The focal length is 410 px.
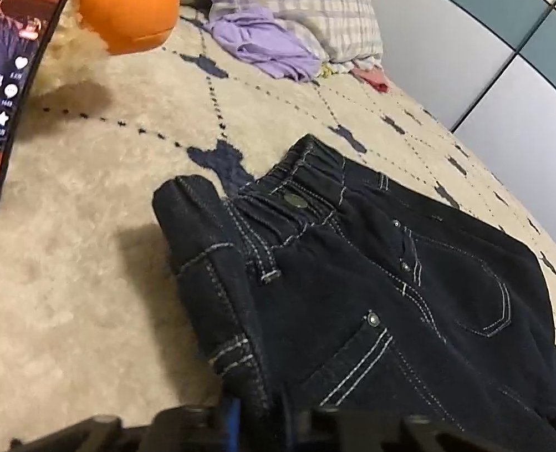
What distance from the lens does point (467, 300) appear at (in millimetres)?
303

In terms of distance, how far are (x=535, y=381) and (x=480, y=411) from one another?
0.098m

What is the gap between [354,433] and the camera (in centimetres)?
8.2

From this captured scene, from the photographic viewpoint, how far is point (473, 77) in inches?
59.30

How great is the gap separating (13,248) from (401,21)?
1.800 meters

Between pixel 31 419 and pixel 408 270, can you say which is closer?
pixel 31 419

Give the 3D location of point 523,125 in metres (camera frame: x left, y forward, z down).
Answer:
(-1.000, 1.458, -0.448)

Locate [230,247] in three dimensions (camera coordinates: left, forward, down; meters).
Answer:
(0.018, 0.154, 0.008)

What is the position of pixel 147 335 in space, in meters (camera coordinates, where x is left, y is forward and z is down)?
(0.052, 0.154, 0.042)

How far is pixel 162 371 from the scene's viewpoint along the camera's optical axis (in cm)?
14.5

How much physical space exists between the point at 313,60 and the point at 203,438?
632 millimetres

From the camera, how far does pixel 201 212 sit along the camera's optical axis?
15.9 cm

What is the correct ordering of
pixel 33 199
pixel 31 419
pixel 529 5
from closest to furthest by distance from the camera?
pixel 31 419 → pixel 33 199 → pixel 529 5

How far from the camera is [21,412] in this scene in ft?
0.335

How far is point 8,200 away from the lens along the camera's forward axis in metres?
0.162

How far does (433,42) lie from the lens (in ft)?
5.057

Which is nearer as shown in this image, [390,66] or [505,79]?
[505,79]

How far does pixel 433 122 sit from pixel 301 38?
2.048 ft

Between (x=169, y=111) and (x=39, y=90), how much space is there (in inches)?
5.39

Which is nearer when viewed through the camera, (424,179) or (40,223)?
(40,223)

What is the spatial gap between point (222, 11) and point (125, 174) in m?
0.531

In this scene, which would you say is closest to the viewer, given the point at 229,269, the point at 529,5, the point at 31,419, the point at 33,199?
the point at 31,419

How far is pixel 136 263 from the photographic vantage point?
17.8cm
